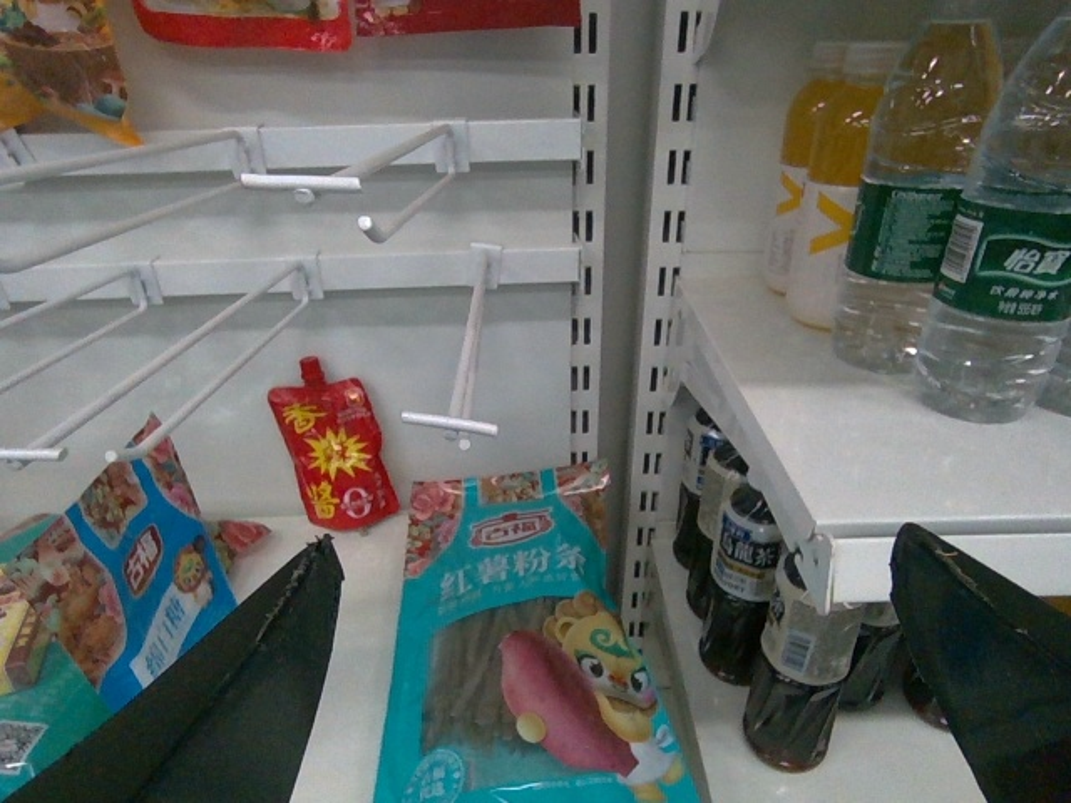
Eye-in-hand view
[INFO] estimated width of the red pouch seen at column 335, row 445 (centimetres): 9
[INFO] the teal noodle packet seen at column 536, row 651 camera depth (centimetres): 48
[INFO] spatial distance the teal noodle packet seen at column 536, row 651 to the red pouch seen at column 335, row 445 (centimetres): 29
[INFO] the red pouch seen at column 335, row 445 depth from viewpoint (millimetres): 636
